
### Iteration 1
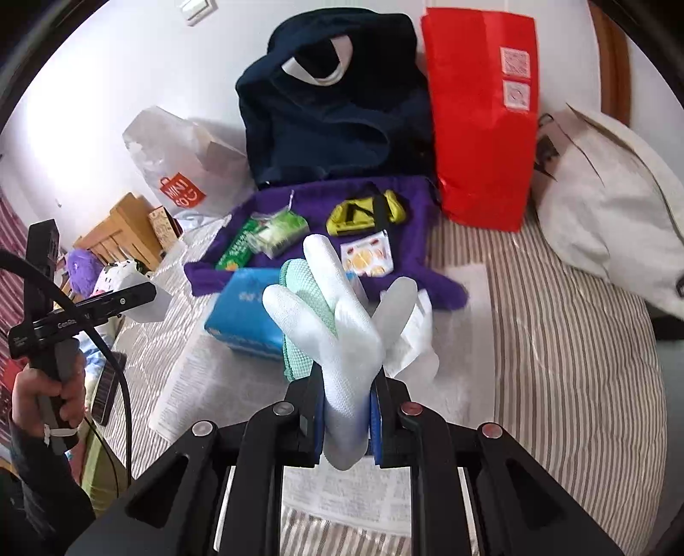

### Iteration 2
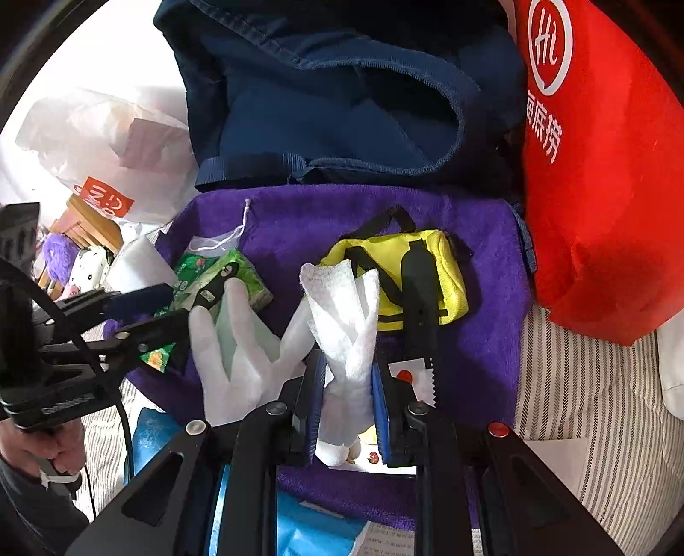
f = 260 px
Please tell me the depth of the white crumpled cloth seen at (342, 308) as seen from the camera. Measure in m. 0.12 meters
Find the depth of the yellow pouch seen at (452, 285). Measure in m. 0.14 meters
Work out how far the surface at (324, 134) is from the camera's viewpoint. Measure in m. 0.22 meters
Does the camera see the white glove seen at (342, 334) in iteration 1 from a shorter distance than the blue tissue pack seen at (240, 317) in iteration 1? yes
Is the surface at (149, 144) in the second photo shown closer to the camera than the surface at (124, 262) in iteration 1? yes
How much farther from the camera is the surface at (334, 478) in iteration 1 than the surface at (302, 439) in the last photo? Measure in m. 0.11 meters
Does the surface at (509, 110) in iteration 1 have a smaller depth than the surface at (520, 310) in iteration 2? no
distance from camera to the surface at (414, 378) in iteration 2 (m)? 0.13 meters
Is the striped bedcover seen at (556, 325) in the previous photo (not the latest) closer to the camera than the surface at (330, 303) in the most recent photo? no
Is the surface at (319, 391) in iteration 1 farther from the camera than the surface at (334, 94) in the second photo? no
